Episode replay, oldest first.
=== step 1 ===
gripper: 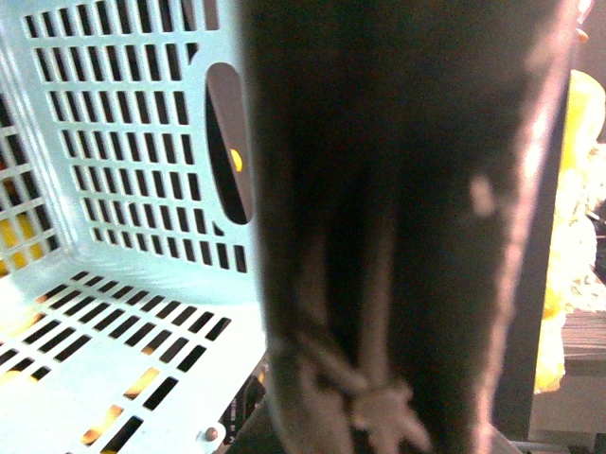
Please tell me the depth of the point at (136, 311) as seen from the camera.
approx. 280 mm
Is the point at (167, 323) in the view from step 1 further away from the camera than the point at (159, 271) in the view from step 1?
nope
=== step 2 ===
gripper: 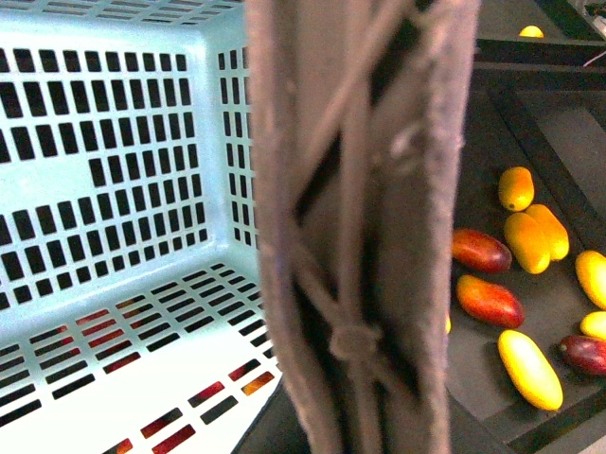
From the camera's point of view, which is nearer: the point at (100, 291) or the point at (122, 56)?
the point at (122, 56)
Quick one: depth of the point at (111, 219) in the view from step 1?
approx. 318 mm
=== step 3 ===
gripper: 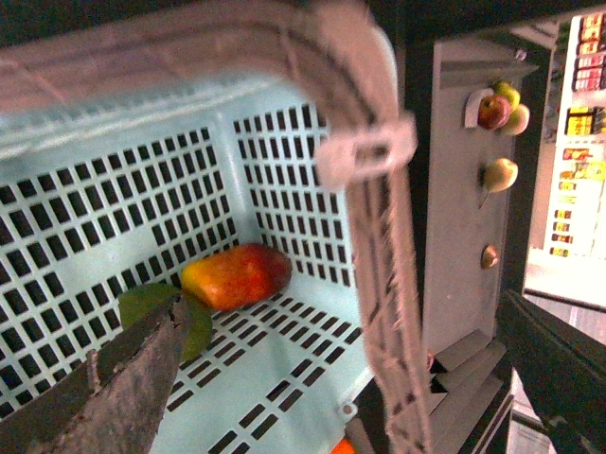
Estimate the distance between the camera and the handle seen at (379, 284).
approx. 101 mm
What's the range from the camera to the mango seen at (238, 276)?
approx. 372 mm
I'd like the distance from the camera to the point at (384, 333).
approx. 108 mm
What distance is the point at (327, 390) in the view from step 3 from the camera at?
approx. 316 mm
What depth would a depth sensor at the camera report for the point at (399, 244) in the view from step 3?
approx. 95 mm
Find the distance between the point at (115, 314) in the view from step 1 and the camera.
approx. 281 mm
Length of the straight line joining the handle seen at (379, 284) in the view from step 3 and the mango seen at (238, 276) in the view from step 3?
approx. 286 mm
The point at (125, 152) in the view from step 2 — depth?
approx. 284 mm
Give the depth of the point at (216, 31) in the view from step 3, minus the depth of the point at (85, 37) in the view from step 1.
-170 mm
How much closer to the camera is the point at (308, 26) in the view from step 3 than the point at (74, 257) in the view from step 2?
212 mm
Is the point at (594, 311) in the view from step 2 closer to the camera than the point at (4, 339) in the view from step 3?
nope
